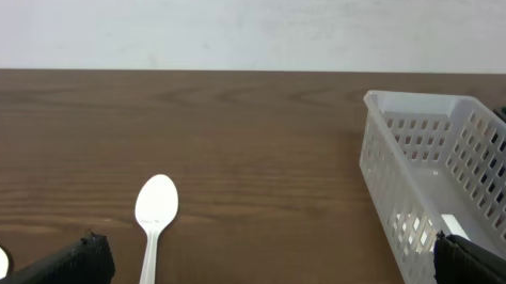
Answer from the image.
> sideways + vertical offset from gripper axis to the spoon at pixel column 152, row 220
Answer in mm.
In gripper coordinates, pointing the fingers straight at the spoon at pixel column 152, row 220 calls for a shift of 103 mm to the left and 133 mm down.
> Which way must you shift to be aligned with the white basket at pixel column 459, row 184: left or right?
The lateral correction needed for the white basket at pixel column 459, row 184 is to the right.
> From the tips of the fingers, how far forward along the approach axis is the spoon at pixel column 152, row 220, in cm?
The approach depth from the fingertips to the spoon at pixel column 152, row 220 is about 16.8 cm.
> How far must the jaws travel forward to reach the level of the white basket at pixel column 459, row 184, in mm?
The gripper's remaining advance to be level with the white basket at pixel column 459, row 184 is 247 mm.
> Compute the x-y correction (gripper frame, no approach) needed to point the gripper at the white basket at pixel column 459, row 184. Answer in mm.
To center the white basket at pixel column 459, row 184 on the tool axis, the gripper moves 210 mm to the right and 149 mm down.
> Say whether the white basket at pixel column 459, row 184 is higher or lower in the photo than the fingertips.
In the photo, the white basket at pixel column 459, row 184 appears higher than the fingertips.
